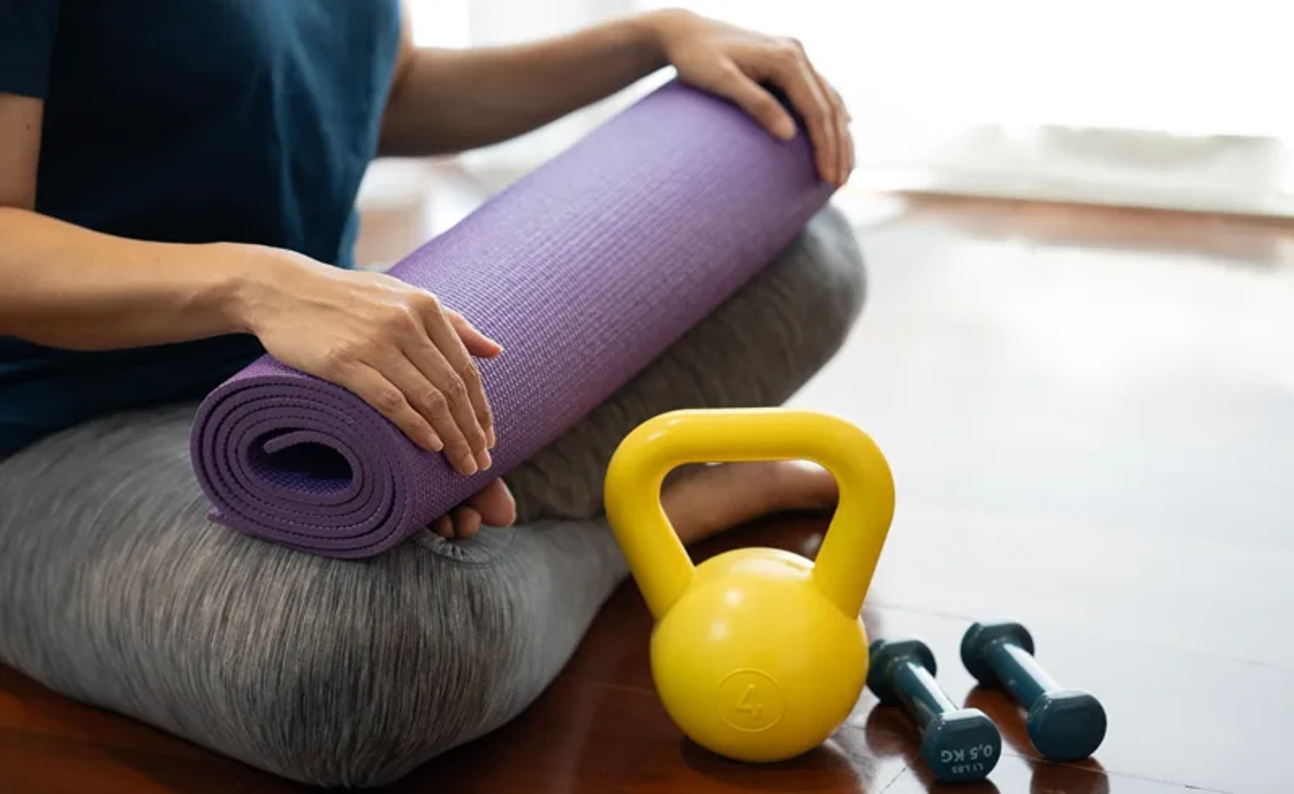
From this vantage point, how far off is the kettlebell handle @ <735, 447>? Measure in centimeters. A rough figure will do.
The camera is 149 cm from the kettlebell handle @ <735, 447>.
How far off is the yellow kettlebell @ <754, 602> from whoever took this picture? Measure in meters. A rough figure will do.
Maybe 1.50 m.
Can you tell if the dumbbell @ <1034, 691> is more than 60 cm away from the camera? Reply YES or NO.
YES
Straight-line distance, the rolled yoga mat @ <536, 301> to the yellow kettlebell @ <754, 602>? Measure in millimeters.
Approximately 229 mm.
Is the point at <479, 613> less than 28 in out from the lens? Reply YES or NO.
NO
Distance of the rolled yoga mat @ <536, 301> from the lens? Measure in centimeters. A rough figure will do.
Maybe 154 cm.
